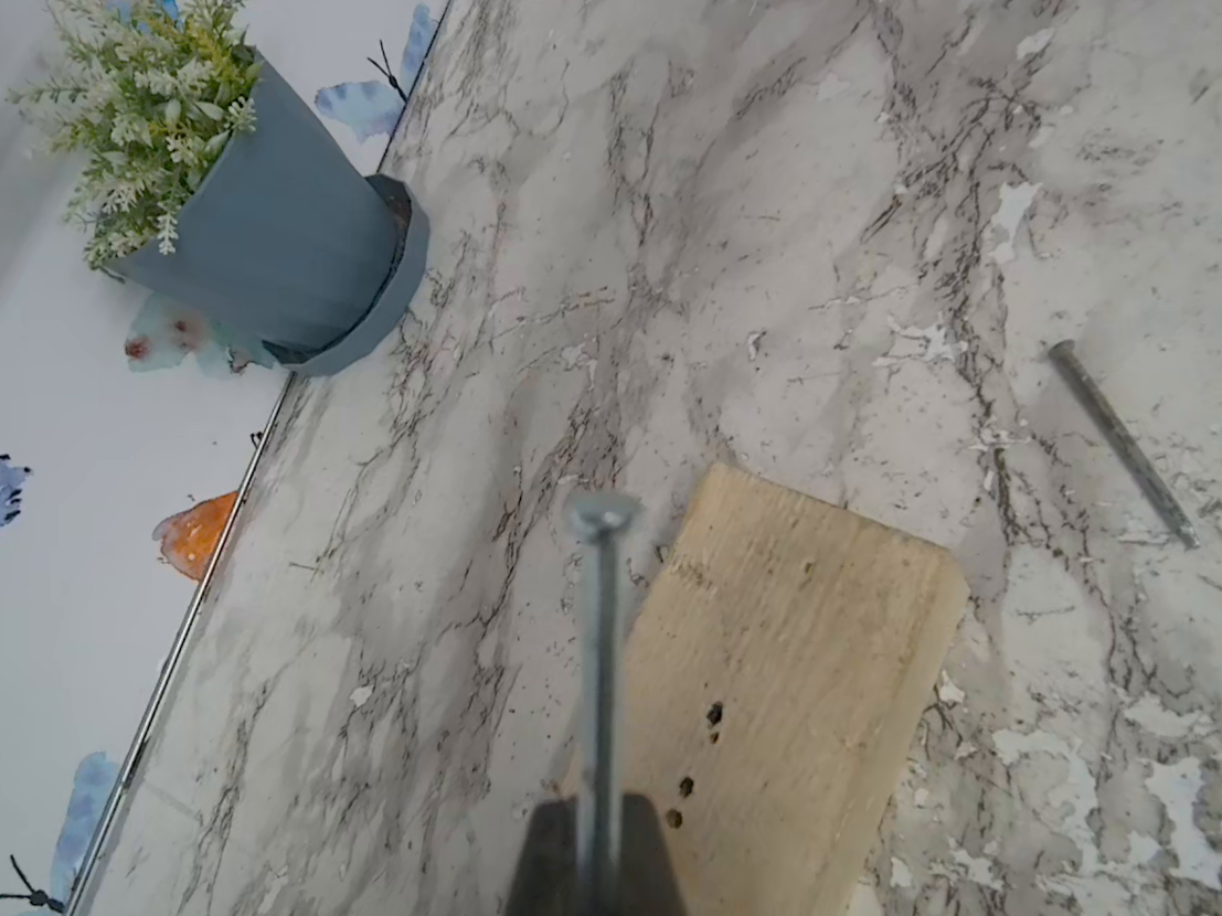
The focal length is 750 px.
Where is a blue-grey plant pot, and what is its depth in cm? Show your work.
Position in the image: (266, 241)
Endpoints: (207, 179), (399, 319)
Span in pixels = sqrt((399 - 207)^2 + (319 - 179)^2) = 238 px
Physical span ≈ 12.1 cm
Depth = focal length * physical span / span in pixels = 750 * 12.1 / 238 = 38.1 cm
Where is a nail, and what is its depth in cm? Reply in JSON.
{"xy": [603, 652], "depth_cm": 8.2}
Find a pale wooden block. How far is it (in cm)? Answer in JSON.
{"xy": [793, 652], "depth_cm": 21.8}
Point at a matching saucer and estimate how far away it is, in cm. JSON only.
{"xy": [382, 310], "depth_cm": 43.1}
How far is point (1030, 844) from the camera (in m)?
0.203
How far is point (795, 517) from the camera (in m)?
0.235
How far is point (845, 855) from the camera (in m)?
0.196
